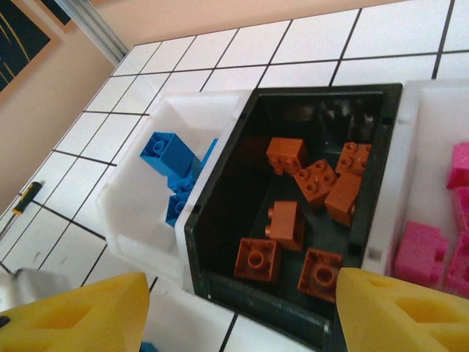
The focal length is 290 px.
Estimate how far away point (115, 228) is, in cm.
29.2
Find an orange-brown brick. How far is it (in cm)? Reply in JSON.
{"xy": [286, 229], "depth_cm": 22.5}
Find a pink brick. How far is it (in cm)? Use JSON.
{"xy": [458, 179], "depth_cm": 20.2}
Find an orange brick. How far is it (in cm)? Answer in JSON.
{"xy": [339, 202], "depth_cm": 21.9}
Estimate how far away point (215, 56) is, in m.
0.48
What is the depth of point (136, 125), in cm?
47.7
